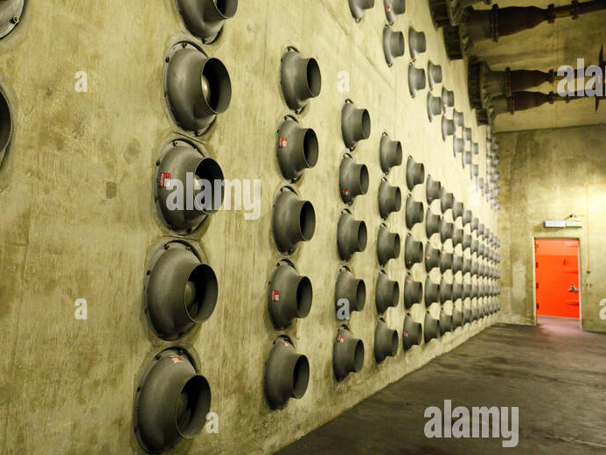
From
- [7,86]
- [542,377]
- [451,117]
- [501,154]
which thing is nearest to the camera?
[7,86]

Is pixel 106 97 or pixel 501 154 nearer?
pixel 106 97

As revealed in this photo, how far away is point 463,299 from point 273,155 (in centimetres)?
726

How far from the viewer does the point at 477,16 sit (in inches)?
354

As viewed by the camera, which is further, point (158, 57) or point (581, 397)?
point (581, 397)

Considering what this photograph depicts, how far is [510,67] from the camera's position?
12.5 meters

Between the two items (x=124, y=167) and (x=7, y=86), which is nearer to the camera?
(x=7, y=86)

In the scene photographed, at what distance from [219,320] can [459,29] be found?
26.2 ft

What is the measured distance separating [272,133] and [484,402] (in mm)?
3310

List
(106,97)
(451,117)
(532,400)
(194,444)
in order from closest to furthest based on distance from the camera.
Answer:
(106,97), (194,444), (532,400), (451,117)

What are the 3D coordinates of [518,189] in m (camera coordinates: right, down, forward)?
(6.37, -1.15, 16.22)

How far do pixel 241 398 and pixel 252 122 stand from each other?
64.1 inches

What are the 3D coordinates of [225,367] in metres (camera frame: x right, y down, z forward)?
(-0.44, 0.77, 2.55)

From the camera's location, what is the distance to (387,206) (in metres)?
5.16

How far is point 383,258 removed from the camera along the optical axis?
5066mm

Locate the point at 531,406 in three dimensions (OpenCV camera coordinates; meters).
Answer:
(2.00, 1.63, 4.78)

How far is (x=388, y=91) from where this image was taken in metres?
5.64

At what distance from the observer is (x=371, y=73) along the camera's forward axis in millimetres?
5064

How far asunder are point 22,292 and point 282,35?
2477mm

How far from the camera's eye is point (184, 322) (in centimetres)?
209

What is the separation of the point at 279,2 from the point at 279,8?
4 cm

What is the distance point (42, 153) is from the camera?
4.99 ft

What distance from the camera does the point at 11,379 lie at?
54.2 inches
